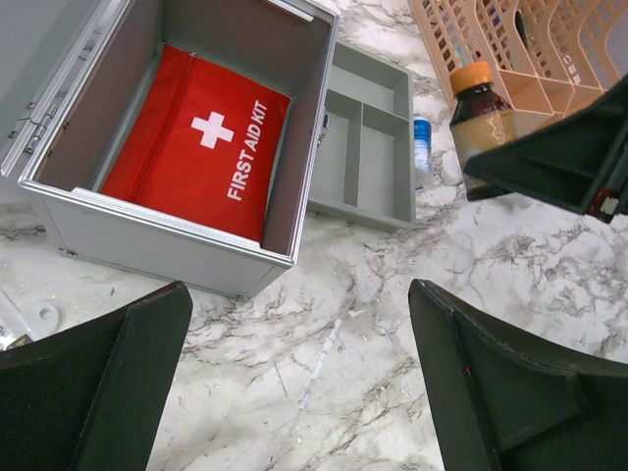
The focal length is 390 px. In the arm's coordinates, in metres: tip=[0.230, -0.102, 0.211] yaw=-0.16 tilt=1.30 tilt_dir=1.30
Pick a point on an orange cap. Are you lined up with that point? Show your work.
Orange cap: at (474, 74)
Going straight down, the gripper lands at: (212, 351)
Error right in the image ≈ 0.135 m
Error up in the image ≈ 0.176 m
Image right, in the arm's axes = (cos(yaw), sin(yaw)) = (cos(-0.16), sin(-0.16)) = (0.987, -0.159)
Image up, in the arm's axes = (-sin(yaw), cos(yaw)) = (0.159, 0.987)
Move = error right * image right + error up * image up = 0.135 * (0.987, -0.159) + 0.176 * (0.159, 0.987) = (0.161, 0.152) m
New position = tip + move = (0.230, -0.102) + (0.161, 0.152) = (0.391, 0.050) m
Length of the move = sqrt(0.161^2 + 0.152^2) = 0.221 m
Lined up (within 0.02 m)? 0.221 >= 0.02, so no
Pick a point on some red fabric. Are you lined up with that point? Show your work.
Red fabric: at (169, 174)
Going straight down, the gripper lands at: (212, 351)
Error right in the image ≈ -0.056 m
Error up in the image ≈ 0.136 m
Image right, in the arm's axes = (cos(yaw), sin(yaw)) = (cos(-0.16), sin(-0.16)) = (0.987, -0.159)
Image up, in the arm's axes = (-sin(yaw), cos(yaw)) = (0.159, 0.987)
Move = error right * image right + error up * image up = -0.056 * (0.987, -0.159) + 0.136 * (0.159, 0.987) = (-0.034, 0.143) m
New position = tip + move = (0.230, -0.102) + (-0.034, 0.143) = (0.196, 0.041) m
Length of the move = sqrt((-0.034)^2 + 0.143^2) = 0.147 m
Lined up (within 0.02 m)? 0.147 >= 0.02, so no
